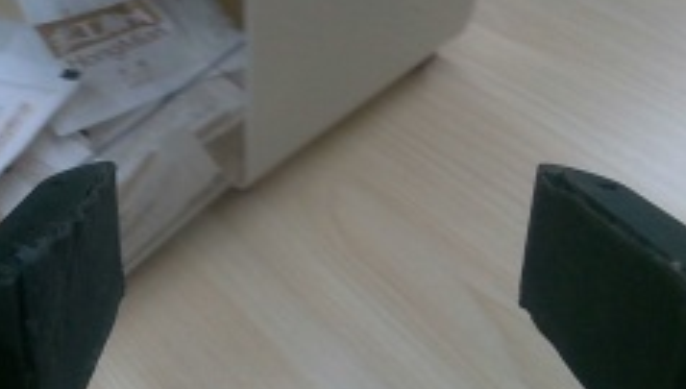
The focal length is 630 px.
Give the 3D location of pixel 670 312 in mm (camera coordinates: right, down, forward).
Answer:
(36, 13, 76)

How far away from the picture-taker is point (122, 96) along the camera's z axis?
0.20 m

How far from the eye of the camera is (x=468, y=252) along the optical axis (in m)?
0.25

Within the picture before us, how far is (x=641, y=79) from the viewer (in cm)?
34.0

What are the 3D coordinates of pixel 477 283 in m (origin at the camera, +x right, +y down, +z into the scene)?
(0.048, 0.032, 0.241)

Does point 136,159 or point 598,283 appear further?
point 136,159

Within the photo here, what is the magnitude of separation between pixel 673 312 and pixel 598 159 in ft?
0.77

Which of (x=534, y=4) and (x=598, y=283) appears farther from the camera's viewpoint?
(x=534, y=4)

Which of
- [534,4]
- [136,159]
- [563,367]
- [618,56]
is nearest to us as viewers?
[136,159]

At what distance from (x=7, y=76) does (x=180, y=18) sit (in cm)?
6.6

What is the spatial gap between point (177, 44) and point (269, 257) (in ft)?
0.28

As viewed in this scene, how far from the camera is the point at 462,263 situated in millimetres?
246

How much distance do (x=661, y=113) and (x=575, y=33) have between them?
0.231ft

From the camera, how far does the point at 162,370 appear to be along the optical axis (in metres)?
0.20

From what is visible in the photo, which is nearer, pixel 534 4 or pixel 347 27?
pixel 347 27

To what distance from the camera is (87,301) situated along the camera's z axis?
81mm

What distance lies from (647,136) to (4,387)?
1.000ft

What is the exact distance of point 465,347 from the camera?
223 mm

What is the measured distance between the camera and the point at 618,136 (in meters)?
0.31

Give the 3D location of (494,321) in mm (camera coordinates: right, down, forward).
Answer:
(52, 44, 231)

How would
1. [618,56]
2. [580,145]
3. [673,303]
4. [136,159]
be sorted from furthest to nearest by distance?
1. [618,56]
2. [580,145]
3. [136,159]
4. [673,303]

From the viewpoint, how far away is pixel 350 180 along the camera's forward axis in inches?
10.53

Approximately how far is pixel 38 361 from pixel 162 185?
13.5cm
